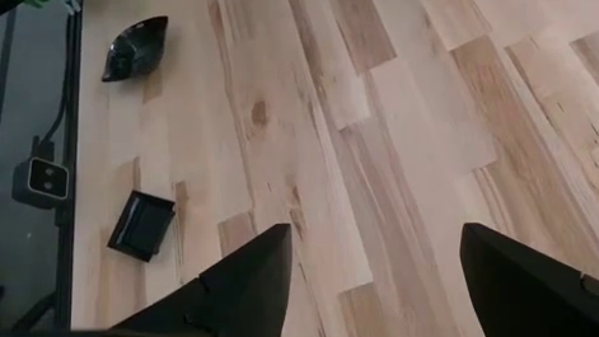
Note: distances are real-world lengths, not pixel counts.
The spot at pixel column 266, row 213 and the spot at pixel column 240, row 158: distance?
7.0 centimetres.
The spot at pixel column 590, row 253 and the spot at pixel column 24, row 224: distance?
219.3 centimetres.
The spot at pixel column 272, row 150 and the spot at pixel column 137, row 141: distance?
18.5 centimetres.
